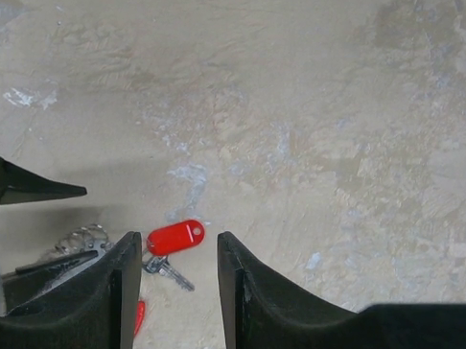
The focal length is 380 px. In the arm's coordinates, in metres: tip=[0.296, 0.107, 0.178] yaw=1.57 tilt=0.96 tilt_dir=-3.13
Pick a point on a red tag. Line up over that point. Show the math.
Red tag: at (175, 237)
Spot straight below the gripper: (185, 233)
Offset right in the image ~ -0.008 m
Offset up in the image ~ -0.003 m
Image right, in the arm's axes = (cos(yaw), sin(yaw)) = (cos(1.57), sin(1.57)) = (0.001, 1.000)
Image up, in the arm's axes = (-sin(yaw), cos(yaw)) = (-1.000, 0.001)
Move = offset right * image right + offset up * image up = -0.008 * (0.001, 1.000) + (-0.003) * (-1.000, 0.001) = (0.003, -0.008) m
Target = tip + move = (0.296, 0.107) + (0.003, -0.008) = (0.299, 0.099) m
Distance to move = sqrt(0.003**2 + (-0.008)**2) = 0.009 m
Lined up before moving (within 0.02 m)? 0.009 < 0.02, so yes
